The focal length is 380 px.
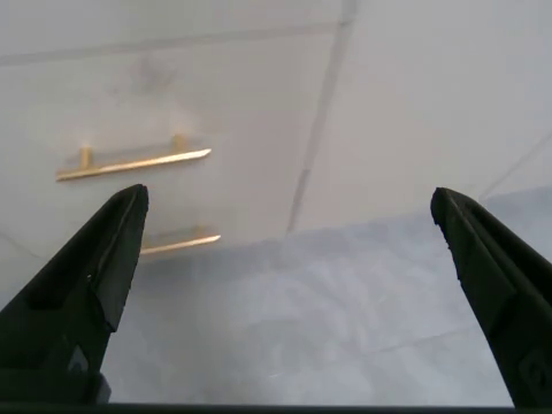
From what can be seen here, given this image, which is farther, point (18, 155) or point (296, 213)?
point (296, 213)

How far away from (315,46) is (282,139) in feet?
0.41

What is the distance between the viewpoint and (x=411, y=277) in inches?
31.19

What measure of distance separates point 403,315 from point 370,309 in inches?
2.59

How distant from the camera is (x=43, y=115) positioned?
0.31m

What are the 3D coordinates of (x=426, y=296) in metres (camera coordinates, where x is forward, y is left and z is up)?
(0.781, -0.307, -0.183)

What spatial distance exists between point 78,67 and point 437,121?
1.368 feet

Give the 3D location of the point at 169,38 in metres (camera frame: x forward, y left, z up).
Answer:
(0.286, 0.082, 0.129)

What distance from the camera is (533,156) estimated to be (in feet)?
2.24

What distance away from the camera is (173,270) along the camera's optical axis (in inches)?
30.66

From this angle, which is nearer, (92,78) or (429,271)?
(92,78)

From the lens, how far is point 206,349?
71.6 cm

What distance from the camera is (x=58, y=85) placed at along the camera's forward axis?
0.29 m

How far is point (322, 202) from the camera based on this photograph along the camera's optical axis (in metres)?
0.61

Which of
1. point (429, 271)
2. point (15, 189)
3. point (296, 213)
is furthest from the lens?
point (429, 271)

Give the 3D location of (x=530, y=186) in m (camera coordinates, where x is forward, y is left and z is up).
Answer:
(0.835, -0.555, 0.044)

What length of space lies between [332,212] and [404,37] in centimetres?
34.8

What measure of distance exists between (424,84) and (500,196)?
55.9 centimetres

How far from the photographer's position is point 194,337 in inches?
28.51

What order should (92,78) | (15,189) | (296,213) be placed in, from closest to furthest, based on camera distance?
(92,78)
(15,189)
(296,213)

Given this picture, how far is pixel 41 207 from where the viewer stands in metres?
0.42

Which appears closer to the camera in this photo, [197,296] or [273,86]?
[273,86]

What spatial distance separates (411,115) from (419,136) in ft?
0.19
